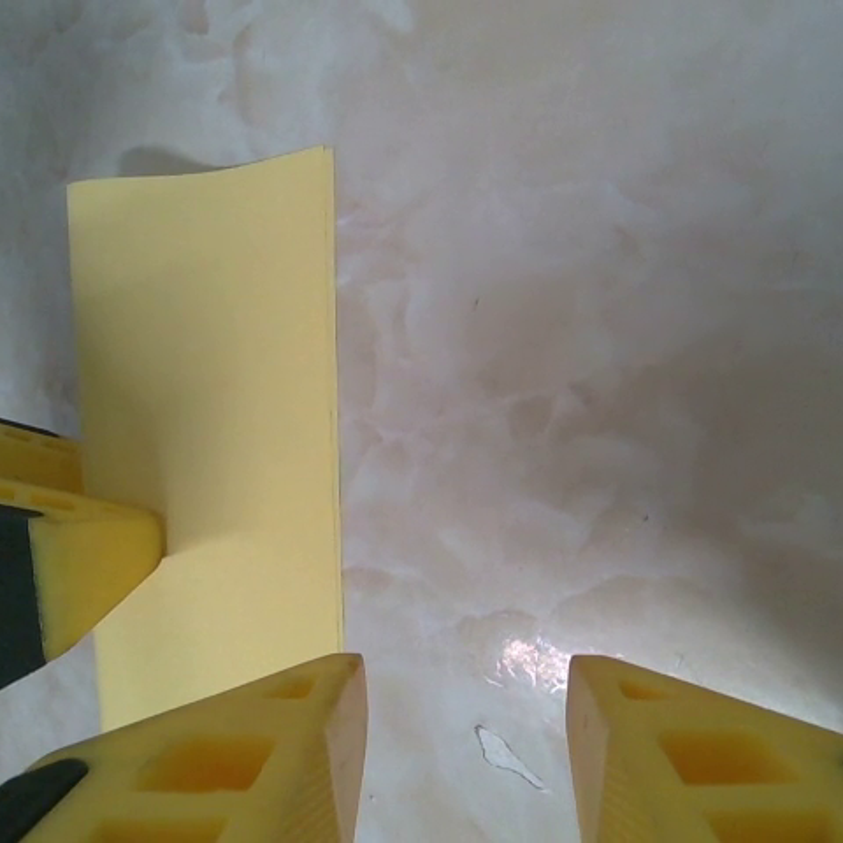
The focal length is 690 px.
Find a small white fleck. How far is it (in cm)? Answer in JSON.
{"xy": [508, 757], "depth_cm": 13.4}
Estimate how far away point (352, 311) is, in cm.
14.9
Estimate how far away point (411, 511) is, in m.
0.14
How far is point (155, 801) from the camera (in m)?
0.06
